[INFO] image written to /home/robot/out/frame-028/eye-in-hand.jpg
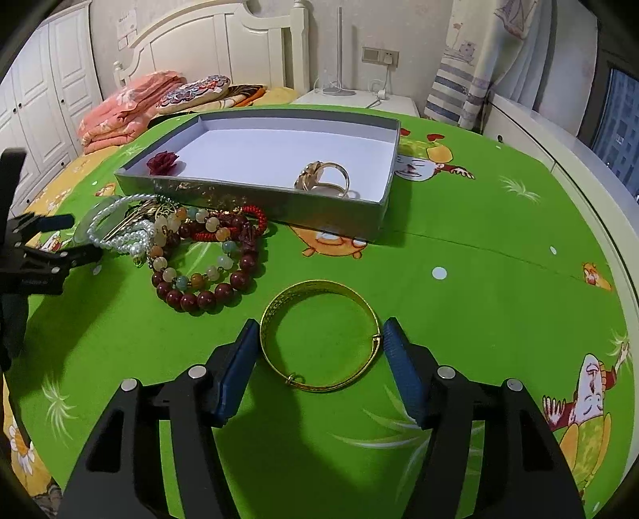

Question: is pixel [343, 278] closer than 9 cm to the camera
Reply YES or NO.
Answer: NO

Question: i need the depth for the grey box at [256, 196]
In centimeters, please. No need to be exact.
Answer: 16 cm

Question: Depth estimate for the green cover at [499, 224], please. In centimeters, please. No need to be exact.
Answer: 18 cm

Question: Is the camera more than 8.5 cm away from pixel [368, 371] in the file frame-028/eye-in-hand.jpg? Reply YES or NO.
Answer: YES

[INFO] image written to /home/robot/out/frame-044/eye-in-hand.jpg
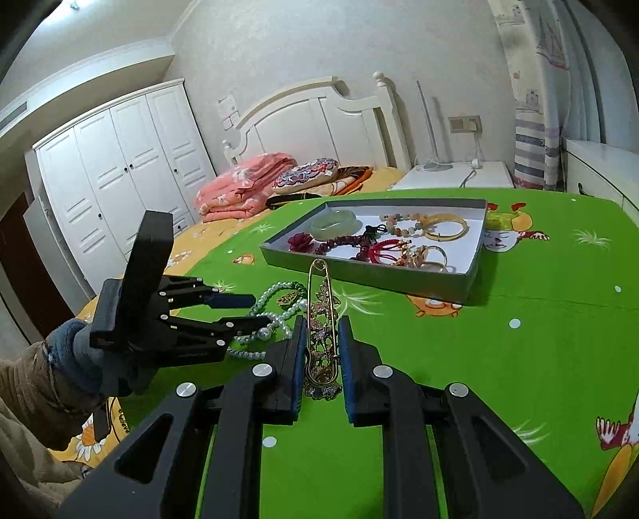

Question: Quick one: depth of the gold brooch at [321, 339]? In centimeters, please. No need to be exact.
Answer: 10 cm

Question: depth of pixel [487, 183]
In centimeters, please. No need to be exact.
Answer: 75 cm

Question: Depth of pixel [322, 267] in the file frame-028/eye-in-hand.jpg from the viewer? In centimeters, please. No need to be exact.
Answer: 15 cm

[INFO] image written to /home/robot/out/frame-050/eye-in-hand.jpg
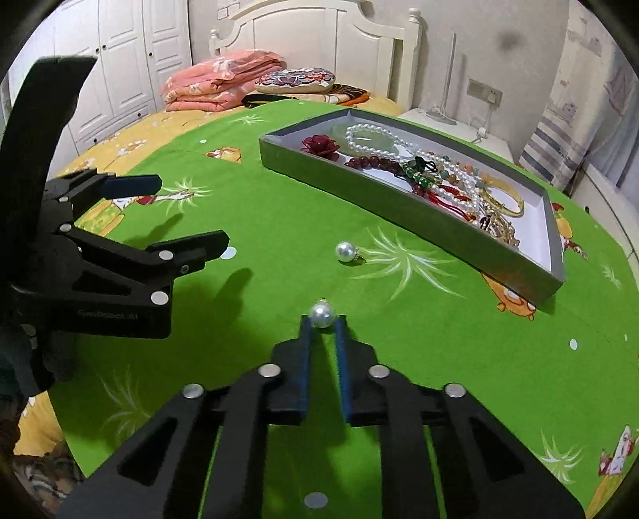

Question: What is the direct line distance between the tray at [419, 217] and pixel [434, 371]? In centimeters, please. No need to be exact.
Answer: 10 cm

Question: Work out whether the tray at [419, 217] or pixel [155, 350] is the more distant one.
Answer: the tray at [419, 217]

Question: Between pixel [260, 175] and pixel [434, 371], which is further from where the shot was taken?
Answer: pixel [260, 175]

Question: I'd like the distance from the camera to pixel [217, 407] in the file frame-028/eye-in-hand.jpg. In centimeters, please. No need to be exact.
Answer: 6 cm

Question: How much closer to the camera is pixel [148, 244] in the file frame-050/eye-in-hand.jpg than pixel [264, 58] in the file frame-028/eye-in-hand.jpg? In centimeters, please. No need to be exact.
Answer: 75 cm

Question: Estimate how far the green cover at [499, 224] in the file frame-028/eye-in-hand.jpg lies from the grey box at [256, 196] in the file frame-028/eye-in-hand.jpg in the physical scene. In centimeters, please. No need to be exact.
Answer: 20 cm

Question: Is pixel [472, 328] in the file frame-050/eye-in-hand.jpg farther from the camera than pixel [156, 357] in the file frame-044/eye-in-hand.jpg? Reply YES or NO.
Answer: NO

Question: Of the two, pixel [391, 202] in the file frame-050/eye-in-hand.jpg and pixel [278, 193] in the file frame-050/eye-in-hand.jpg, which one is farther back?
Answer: pixel [278, 193] in the file frame-050/eye-in-hand.jpg

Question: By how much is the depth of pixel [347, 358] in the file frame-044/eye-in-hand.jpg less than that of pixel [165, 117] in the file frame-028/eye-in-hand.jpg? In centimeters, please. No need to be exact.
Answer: 71 cm

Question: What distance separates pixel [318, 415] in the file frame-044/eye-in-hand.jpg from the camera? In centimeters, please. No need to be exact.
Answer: 15 cm

